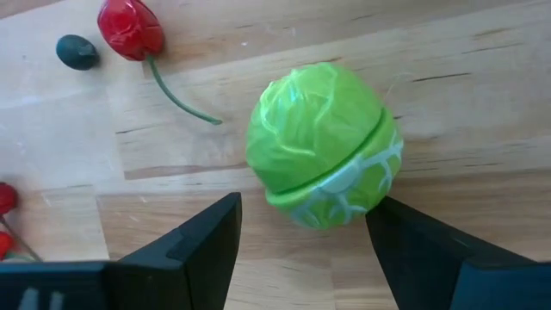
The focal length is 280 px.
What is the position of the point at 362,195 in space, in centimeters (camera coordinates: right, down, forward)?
(2.4, 1.1, 8.0)

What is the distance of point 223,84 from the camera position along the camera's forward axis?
0.121 metres

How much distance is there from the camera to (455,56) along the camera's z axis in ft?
0.329

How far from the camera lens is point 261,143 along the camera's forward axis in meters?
0.080

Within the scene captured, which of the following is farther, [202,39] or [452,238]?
[202,39]

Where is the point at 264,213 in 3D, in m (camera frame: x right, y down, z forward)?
(-0.007, 0.026, 0.126)

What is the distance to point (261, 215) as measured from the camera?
0.416ft

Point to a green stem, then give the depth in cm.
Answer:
(167, 90), 12.4 cm

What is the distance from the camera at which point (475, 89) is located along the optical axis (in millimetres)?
100

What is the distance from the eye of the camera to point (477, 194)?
0.346 feet

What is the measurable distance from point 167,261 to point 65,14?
143mm

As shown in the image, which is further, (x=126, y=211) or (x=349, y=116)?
(x=126, y=211)

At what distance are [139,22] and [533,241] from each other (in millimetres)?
171

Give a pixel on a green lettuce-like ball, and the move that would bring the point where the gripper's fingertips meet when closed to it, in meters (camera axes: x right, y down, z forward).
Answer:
(322, 146), offset (0.001, -0.021, -0.034)

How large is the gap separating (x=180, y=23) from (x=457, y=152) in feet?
0.412

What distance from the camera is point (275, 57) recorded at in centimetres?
11.5

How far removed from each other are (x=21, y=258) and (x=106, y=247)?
62mm

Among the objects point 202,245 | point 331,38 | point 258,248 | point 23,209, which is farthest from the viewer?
point 23,209

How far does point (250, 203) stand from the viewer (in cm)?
12.7
